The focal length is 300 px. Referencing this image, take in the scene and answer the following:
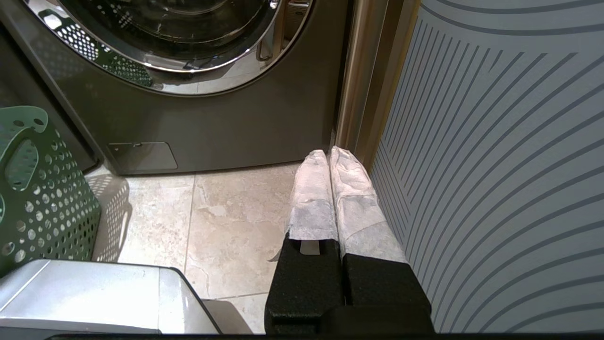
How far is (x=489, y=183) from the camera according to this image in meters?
0.211

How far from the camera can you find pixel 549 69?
0.510 feet

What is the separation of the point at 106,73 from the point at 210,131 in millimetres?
263

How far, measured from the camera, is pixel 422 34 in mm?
286

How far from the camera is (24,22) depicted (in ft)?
1.868

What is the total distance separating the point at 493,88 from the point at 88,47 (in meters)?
0.717

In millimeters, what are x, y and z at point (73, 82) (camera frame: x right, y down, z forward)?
(-510, -196, 670)

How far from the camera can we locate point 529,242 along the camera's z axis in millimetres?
179

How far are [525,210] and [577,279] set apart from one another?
0.043 metres

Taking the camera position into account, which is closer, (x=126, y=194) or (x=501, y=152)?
(x=501, y=152)

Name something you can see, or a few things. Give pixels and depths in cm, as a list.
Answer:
- striped panel (496,165): 20.2 cm

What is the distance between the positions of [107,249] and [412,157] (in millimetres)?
793

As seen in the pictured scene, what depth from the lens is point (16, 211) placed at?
1.671 ft

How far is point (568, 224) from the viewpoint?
0.504 ft

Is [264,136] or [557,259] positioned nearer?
[557,259]

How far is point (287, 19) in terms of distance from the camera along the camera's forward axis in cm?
61.9

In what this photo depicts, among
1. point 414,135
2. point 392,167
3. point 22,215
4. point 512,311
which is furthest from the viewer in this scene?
point 22,215

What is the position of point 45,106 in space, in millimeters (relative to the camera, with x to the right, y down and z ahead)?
(-643, -161, 751)
